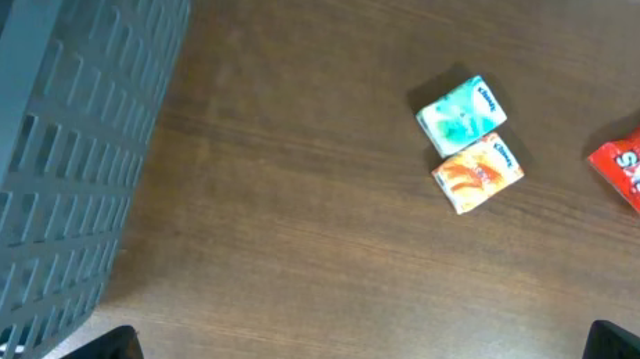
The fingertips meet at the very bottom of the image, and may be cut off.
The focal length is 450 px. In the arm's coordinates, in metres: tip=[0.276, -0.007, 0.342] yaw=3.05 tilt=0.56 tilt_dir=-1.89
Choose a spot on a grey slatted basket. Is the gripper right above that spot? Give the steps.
Grey slatted basket: pixel (43, 168)
Going straight down, the gripper lands at: (316, 253)
Error right in the image ≈ -0.142 m
Error up in the image ≈ 0.053 m
Image right, in the arm's axes = (cos(yaw), sin(yaw)) = (cos(3.05), sin(3.05)) = (-0.996, 0.091)
Image up, in the arm's axes = (-sin(yaw), cos(yaw)) = (-0.091, -0.996)
Move = error right × image right + error up × image up = -0.142 × (-0.996, 0.091) + 0.053 × (-0.091, -0.996) = (0.137, -0.066) m
New position = tip + move = (0.276, -0.007) + (0.137, -0.066) = (0.413, -0.073) m
Distance to move = √(0.137² + (-0.066)²) = 0.152 m
Lined up (within 0.02 m)? 0.152 ≥ 0.02, so no
